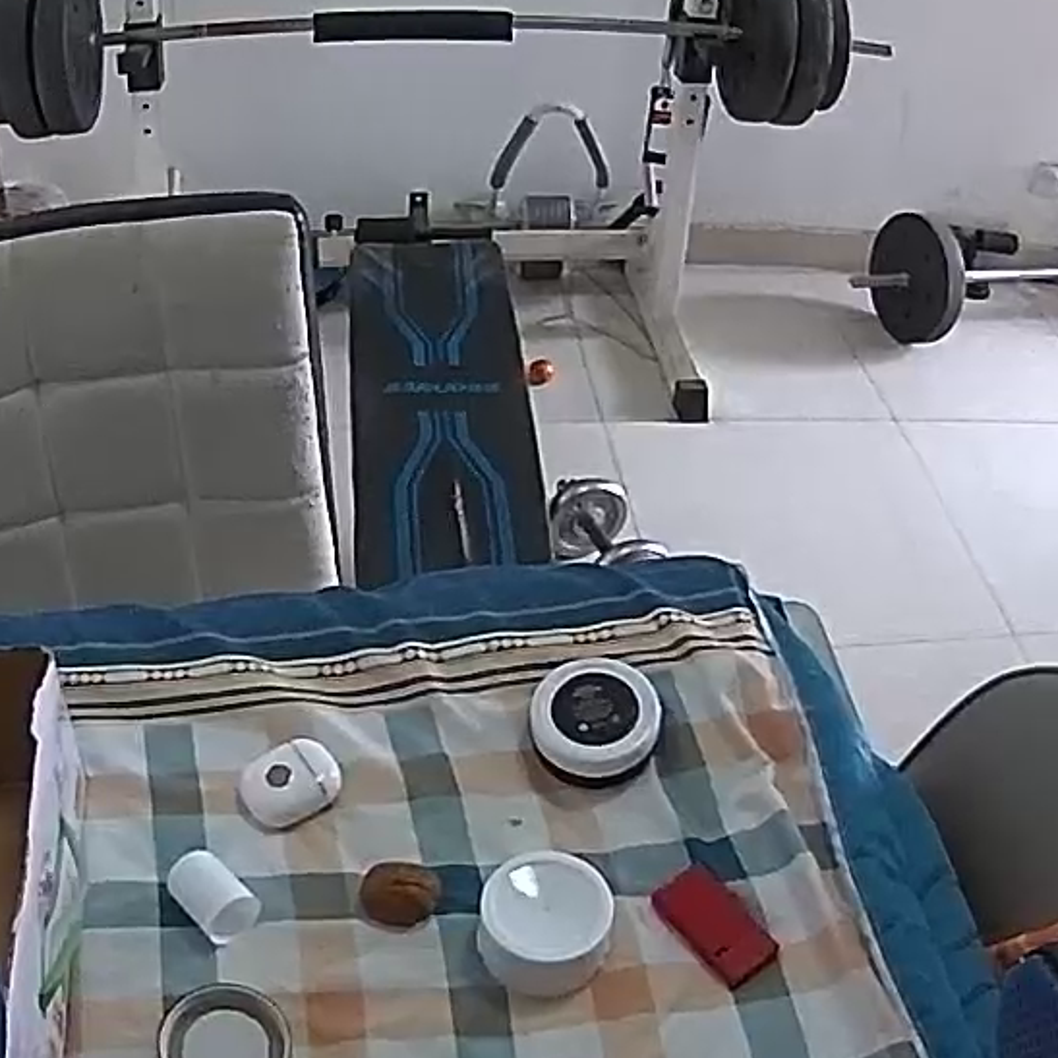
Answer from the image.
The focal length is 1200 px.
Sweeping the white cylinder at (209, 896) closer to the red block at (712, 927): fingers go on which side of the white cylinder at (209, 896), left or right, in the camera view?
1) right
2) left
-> 2
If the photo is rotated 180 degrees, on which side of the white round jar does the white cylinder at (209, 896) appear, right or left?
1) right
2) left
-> 1
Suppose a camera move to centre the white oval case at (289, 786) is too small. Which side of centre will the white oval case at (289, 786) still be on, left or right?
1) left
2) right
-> 1
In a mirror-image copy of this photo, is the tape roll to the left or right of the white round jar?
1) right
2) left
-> 1
